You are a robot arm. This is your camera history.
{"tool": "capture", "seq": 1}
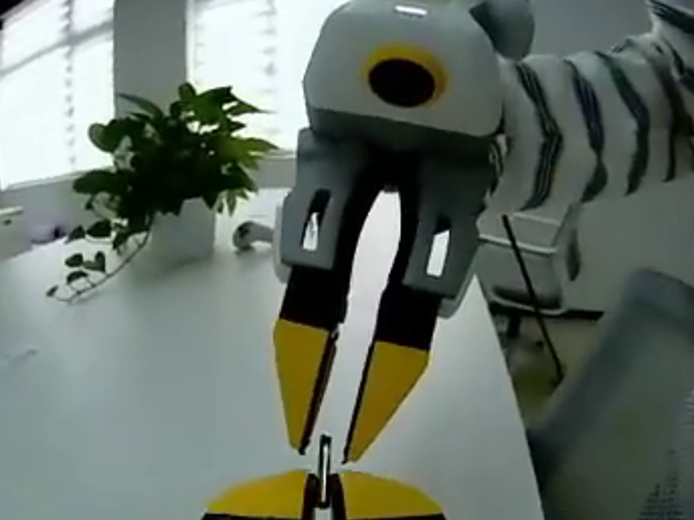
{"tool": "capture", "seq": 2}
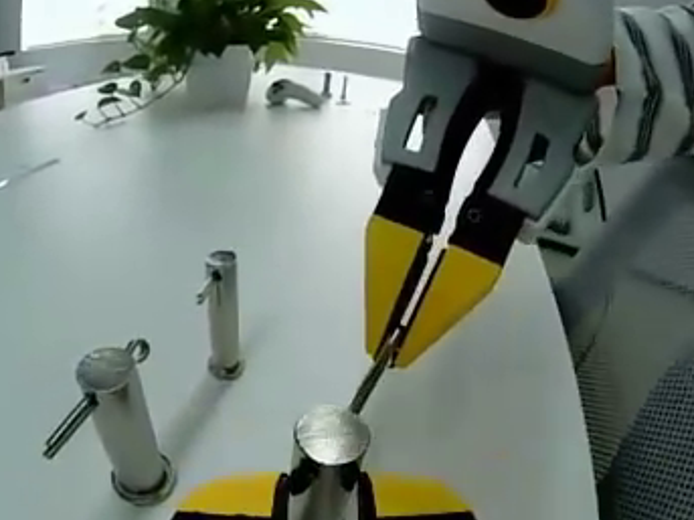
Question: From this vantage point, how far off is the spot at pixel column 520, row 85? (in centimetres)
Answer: about 15.2 cm

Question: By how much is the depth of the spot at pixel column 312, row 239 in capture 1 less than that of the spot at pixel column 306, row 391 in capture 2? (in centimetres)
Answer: 2.7 cm

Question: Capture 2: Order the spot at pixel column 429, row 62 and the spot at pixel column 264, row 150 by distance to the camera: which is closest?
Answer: the spot at pixel column 429, row 62

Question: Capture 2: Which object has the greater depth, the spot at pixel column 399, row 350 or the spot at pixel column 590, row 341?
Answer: the spot at pixel column 590, row 341

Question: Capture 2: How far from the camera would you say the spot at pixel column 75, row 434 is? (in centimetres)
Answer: about 14.8 cm

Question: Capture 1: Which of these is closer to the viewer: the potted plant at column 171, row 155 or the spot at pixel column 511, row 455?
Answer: the spot at pixel column 511, row 455

